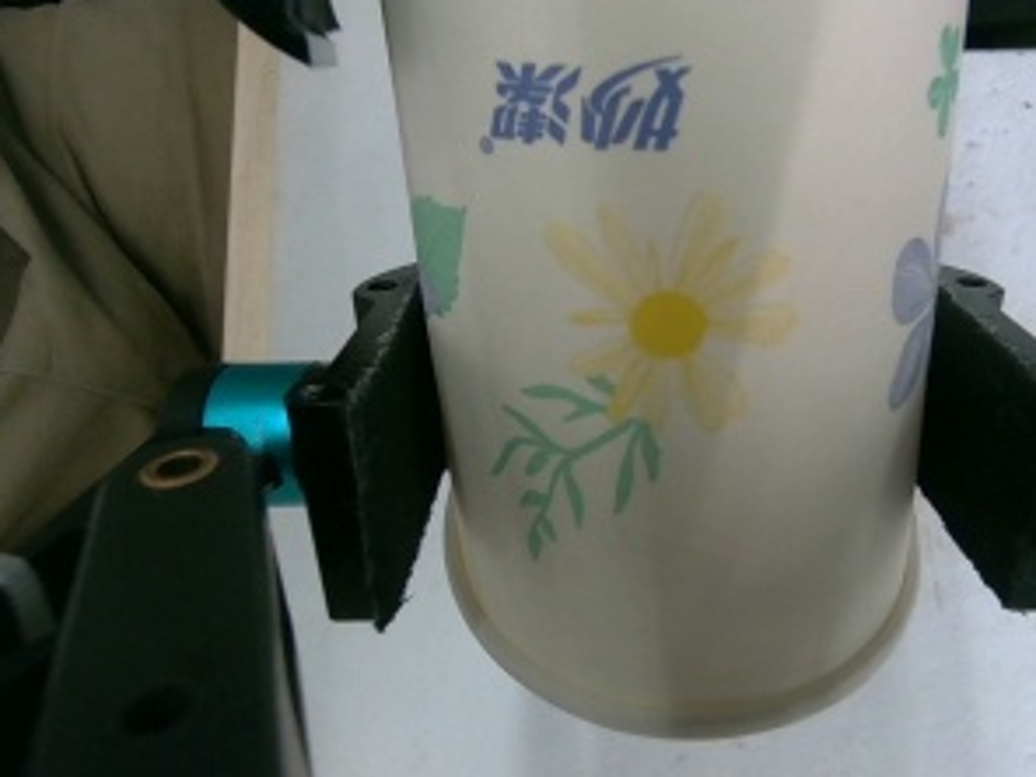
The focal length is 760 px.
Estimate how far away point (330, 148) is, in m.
0.21
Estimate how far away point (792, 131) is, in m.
0.07
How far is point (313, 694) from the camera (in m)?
0.18
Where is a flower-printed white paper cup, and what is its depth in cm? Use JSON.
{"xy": [677, 96], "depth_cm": 6.5}
